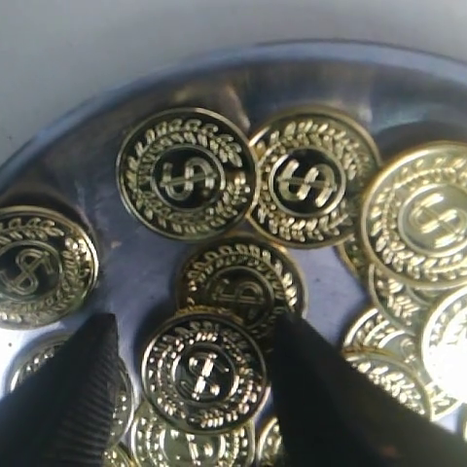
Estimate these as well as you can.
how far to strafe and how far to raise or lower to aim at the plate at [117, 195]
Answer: 2.0cm to the left and 3.8cm up, roughly.
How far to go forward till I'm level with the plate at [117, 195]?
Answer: Something like 0.9cm.
